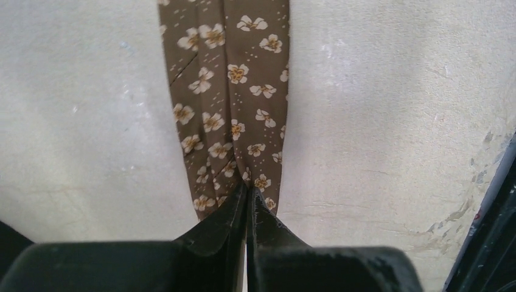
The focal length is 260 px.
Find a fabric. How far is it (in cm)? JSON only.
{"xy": [224, 34], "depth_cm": 12.5}
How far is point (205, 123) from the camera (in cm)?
14.6
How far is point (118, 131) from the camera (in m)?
0.15
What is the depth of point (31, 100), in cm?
13.3
